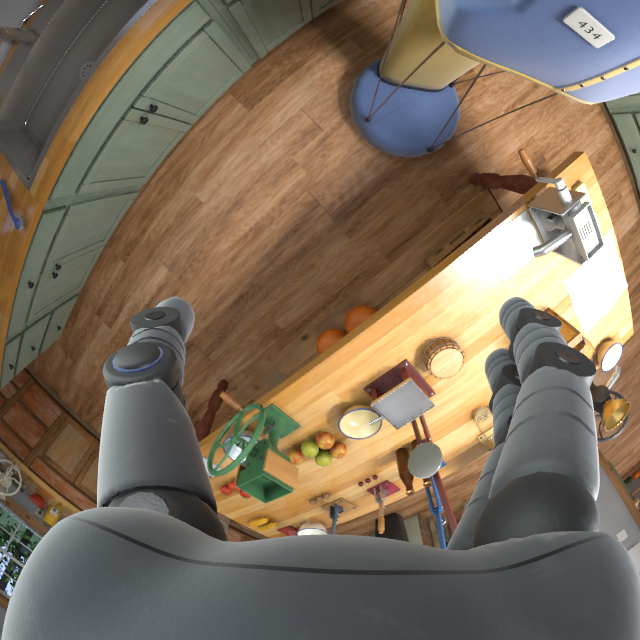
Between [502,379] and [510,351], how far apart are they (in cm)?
1.4

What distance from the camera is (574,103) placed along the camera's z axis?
116.2 centimetres

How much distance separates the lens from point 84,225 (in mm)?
1159

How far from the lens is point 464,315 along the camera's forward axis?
2.976 ft

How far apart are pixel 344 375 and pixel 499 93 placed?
5.767ft

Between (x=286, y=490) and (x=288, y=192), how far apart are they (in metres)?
1.39

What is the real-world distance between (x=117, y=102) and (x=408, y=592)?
119.3 cm

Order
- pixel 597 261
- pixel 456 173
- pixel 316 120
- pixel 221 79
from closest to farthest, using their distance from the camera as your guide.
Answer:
pixel 597 261
pixel 221 79
pixel 316 120
pixel 456 173

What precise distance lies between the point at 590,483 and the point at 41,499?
3.52 metres

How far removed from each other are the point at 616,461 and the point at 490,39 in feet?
18.21

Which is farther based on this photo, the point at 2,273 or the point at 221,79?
the point at 221,79

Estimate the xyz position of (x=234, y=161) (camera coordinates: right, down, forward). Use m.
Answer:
(-0.459, -0.851, 1.480)

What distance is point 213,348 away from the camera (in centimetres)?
199.6

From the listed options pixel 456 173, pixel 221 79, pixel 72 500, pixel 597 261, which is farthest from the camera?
pixel 72 500

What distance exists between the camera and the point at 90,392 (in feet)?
7.43

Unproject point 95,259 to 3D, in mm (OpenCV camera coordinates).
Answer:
(-1403, -378, 1567)

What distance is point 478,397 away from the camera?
105.4cm

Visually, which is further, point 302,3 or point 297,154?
point 297,154

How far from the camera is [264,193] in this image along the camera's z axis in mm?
1559

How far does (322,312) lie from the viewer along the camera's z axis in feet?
6.11

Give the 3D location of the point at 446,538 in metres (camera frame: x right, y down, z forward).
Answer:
(1.532, 2.646, 2.901)

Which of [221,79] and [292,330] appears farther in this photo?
[292,330]

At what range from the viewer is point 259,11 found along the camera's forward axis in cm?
75.1
